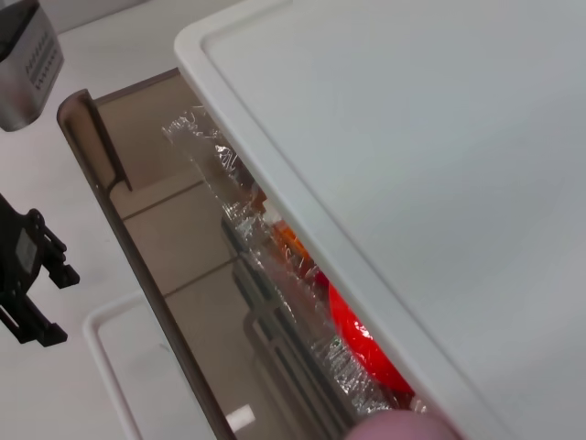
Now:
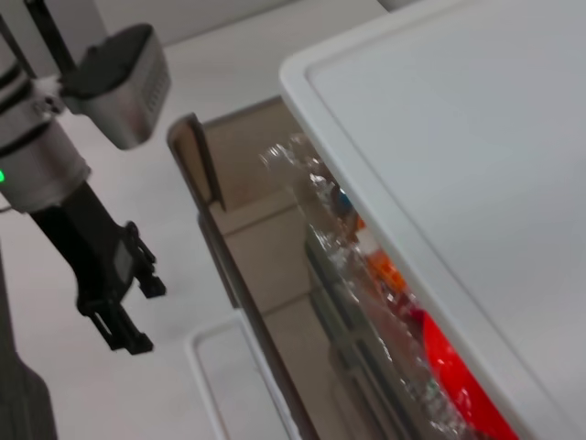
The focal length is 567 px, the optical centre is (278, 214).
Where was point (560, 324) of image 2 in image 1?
[445, 272]
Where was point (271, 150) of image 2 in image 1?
[174, 123]
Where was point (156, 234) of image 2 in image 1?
[73, 221]
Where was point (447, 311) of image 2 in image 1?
[340, 268]
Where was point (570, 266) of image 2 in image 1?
[454, 217]
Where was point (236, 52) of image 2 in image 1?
[149, 31]
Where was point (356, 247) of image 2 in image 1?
[262, 216]
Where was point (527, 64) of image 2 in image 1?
[416, 28]
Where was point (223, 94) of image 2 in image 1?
[138, 75]
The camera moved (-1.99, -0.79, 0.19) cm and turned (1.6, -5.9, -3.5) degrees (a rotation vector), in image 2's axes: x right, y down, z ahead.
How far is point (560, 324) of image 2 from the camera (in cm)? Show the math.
Match in image 1: (445, 272)
Lens distortion: small
With the camera's turn undone = (445, 272) rotated by (-1.6, 5.9, 3.5) degrees = (507, 303)
Shift in x = 507 - 560 = -53 px
Pixels from centre = 507 - 278 = 229 px
Depth = (focal length * move right - pixels from centre * move ahead) / shift = (567 * (-1.99) - 229 * 0.19) / (-53) = (-1128.33 - 43.51) / (-53) = -1171.84 / (-53) = 22.1 cm
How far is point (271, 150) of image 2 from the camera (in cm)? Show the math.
Match in image 1: (174, 123)
Lens distortion: small
With the camera's turn undone = (174, 123) rotated by (-1.6, 5.9, 3.5) degrees = (239, 136)
Shift in x = 239 - 271 = -32 px
Pixels from centre = 239 - 278 = -39 px
Depth = (focal length * move right - pixels from centre * move ahead) / shift = (567 * (-1.99) - (-39) * 0.19) / (-32) = (-1128.33 - (-7.41)) / (-32) = -1120.92 / (-32) = 35.0 cm
